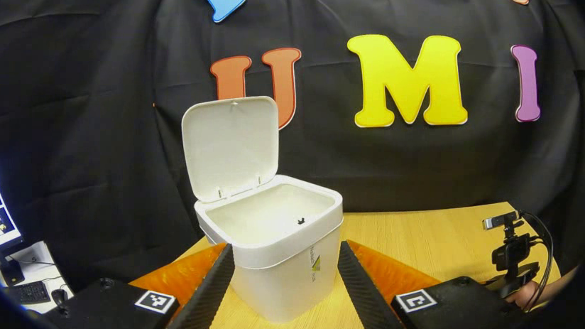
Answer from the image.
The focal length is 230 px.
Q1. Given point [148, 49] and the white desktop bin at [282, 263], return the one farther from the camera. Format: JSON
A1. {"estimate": "point [148, 49]"}

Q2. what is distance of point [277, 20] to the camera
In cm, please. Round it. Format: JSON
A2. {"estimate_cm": 59}

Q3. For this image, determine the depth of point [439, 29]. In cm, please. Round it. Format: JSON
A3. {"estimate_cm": 46}

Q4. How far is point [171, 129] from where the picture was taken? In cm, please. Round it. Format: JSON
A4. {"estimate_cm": 78}

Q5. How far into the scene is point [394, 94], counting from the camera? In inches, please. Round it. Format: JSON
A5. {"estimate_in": 22}

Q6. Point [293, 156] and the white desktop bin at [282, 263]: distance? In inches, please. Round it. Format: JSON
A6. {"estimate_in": 18}

